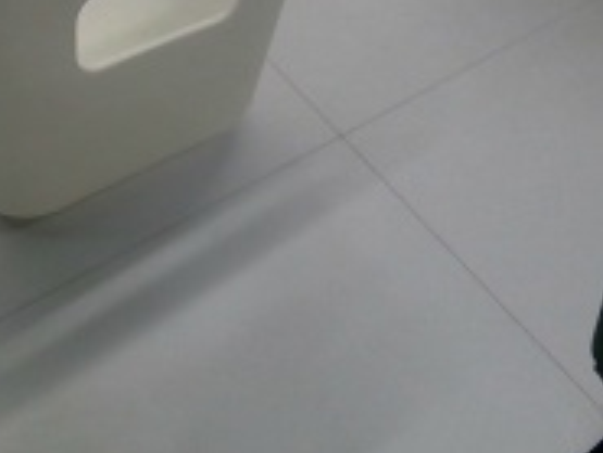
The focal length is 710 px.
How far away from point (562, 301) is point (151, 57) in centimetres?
13.0

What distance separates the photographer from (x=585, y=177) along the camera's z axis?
234 millimetres

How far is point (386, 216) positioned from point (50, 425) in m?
0.109

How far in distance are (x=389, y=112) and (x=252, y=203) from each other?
59 mm

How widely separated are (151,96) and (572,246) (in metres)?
0.129

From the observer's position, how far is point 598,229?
0.223m

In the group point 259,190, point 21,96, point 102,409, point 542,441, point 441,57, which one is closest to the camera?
point 21,96

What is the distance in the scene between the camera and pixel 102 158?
17.3cm

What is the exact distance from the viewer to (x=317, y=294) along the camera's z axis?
7.47 inches

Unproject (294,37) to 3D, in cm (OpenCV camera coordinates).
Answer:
(-0.3, -6.3, 24.2)

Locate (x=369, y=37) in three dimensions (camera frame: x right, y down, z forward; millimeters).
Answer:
(22, -63, 249)

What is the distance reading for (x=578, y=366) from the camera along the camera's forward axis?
19.5 centimetres

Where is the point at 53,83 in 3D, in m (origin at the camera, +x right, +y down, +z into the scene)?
(-0.050, -0.029, 0.140)

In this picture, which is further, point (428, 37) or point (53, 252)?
point (428, 37)

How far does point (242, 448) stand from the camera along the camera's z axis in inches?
6.38

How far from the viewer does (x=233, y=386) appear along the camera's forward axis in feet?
0.558

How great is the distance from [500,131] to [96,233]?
0.431 ft

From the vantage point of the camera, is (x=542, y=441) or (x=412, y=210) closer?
(x=542, y=441)

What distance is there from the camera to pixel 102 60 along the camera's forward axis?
14.6cm

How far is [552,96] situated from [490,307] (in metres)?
0.088

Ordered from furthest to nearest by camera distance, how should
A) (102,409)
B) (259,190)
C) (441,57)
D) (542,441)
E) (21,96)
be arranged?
(441,57), (259,190), (542,441), (102,409), (21,96)

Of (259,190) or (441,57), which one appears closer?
(259,190)

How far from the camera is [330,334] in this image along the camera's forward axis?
184mm
